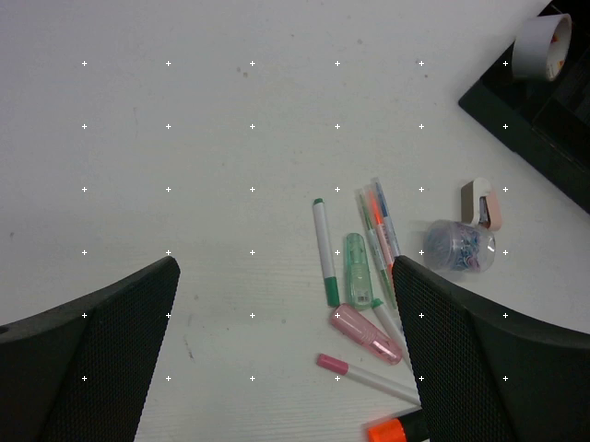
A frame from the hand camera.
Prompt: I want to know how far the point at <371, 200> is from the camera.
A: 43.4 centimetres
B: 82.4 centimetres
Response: A

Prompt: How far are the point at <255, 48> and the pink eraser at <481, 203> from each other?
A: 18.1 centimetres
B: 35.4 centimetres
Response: B

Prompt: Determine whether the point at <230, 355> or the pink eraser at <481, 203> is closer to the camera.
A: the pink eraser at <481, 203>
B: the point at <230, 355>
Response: B

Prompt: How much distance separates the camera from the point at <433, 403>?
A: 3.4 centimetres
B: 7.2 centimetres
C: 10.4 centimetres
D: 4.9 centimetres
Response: C

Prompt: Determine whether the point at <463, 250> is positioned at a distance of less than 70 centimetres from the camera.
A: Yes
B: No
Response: A

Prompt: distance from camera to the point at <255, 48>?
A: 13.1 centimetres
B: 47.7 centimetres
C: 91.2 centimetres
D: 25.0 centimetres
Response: B

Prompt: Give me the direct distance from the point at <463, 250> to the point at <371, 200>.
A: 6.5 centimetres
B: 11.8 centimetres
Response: B

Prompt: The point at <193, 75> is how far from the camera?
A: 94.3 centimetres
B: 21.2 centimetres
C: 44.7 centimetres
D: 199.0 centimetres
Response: C

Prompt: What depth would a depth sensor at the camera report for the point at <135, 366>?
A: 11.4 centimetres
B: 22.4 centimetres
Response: A

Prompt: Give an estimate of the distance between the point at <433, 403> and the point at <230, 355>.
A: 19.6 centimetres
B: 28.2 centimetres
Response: B

